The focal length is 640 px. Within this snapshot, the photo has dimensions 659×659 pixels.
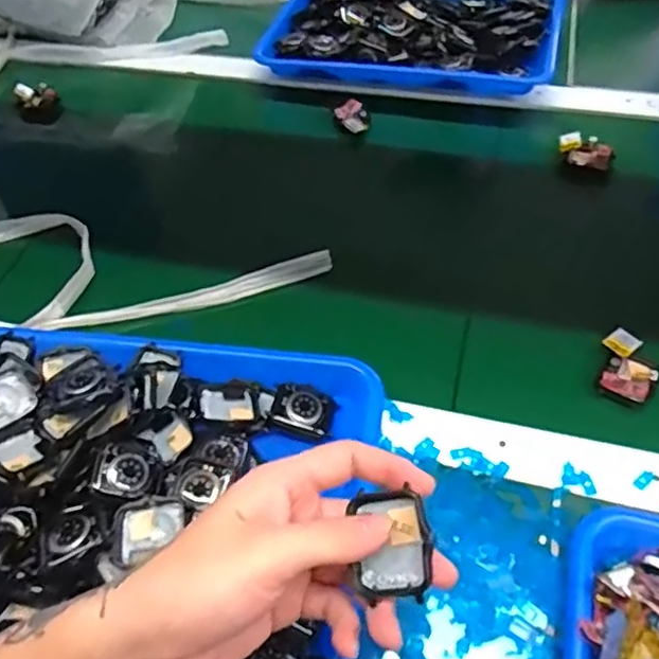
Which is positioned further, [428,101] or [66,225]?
[428,101]

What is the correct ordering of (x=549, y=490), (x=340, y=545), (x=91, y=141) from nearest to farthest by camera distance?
(x=340, y=545) → (x=549, y=490) → (x=91, y=141)

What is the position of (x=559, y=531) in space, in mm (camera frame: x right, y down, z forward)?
(143, 125, 408)

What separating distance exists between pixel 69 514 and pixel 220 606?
181mm

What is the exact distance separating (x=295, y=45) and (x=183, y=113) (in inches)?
11.78

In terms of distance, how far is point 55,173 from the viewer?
3.692 ft

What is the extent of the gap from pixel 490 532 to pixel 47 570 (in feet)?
0.87

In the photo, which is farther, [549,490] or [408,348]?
[408,348]

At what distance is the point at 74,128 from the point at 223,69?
1.097ft

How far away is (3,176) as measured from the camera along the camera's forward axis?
1072 millimetres

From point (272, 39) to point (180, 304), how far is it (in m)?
0.37

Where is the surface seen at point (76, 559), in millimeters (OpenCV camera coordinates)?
(-143, 130, 366)

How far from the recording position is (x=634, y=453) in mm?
438

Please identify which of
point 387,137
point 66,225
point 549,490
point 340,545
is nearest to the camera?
point 340,545

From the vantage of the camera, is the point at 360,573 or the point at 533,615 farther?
the point at 533,615

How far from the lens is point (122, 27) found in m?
0.81

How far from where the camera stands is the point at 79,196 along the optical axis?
1.20m

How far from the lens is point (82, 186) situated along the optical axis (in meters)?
1.19

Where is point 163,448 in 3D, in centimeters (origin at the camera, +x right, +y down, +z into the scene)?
(-11.3, 8.1, 44.0)

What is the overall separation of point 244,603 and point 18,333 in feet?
1.07

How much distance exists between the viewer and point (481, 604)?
386 millimetres

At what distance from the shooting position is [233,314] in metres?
0.55

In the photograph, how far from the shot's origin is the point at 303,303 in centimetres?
55.7
